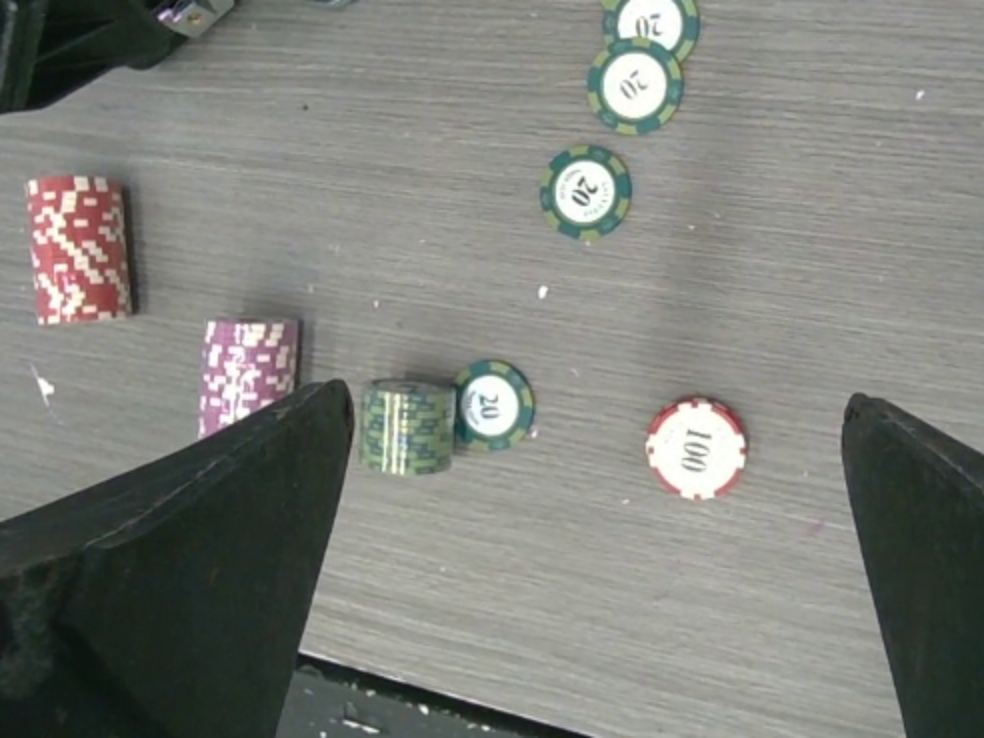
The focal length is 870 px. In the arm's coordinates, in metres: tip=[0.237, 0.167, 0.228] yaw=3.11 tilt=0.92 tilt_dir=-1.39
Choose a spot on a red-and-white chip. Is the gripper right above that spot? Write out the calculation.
Red-and-white chip: at (699, 447)
Spot straight below the gripper: (741, 362)
Error right in the picture ≈ -0.016 m
Error up in the picture ≈ -0.035 m
Picture right, in the arm's axes = (cos(yaw), sin(yaw)) = (cos(3.11), sin(3.11)) = (-1.000, 0.032)
Picture up, in the arm's axes = (-sin(yaw), cos(yaw)) = (-0.032, -1.000)
Move = error right · picture right + error up · picture up = -0.016 · (-1.000, 0.032) + (-0.035) · (-0.032, -1.000) = (0.017, 0.034) m
Target = tip + move = (0.237, 0.167) + (0.017, 0.034) = (0.254, 0.201) m
Distance to move = √(0.017² + 0.034²) = 0.038 m
Lined up (within 0.02 m)? 0.038 ≥ 0.02, so no
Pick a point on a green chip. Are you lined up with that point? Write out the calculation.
Green chip: at (587, 181)
Spot straight below the gripper: (741, 362)
Error right in the picture ≈ -0.064 m
Error up in the picture ≈ 0.076 m
Picture right, in the arm's axes = (cos(yaw), sin(yaw)) = (cos(3.11), sin(3.11)) = (-1.000, 0.032)
Picture up, in the arm's axes = (-sin(yaw), cos(yaw)) = (-0.032, -1.000)
Move = error right · picture right + error up · picture up = -0.064 · (-1.000, 0.032) + 0.076 · (-0.032, -1.000) = (0.062, -0.078) m
Target = tip + move = (0.237, 0.167) + (0.062, -0.078) = (0.299, 0.089) m
Distance to move = √(0.062² + (-0.078)²) = 0.100 m
Lined up (within 0.02 m)? 0.100 ≥ 0.02, so no
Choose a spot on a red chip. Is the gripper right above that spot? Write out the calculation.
Red chip: at (75, 203)
Spot straight below the gripper: (741, 362)
Error right in the picture ≈ -0.301 m
Error up in the picture ≈ 0.071 m
Picture right, in the arm's axes = (cos(yaw), sin(yaw)) = (cos(3.11), sin(3.11)) = (-1.000, 0.032)
Picture up, in the arm's axes = (-sin(yaw), cos(yaw)) = (-0.032, -1.000)
Move = error right · picture right + error up · picture up = -0.301 · (-1.000, 0.032) + 0.071 · (-0.032, -1.000) = (0.299, -0.081) m
Target = tip + move = (0.237, 0.167) + (0.299, -0.081) = (0.536, 0.086) m
Distance to move = √(0.299² + (-0.081)²) = 0.310 m
Lined up (within 0.02 m)? 0.310 ≥ 0.02, so no
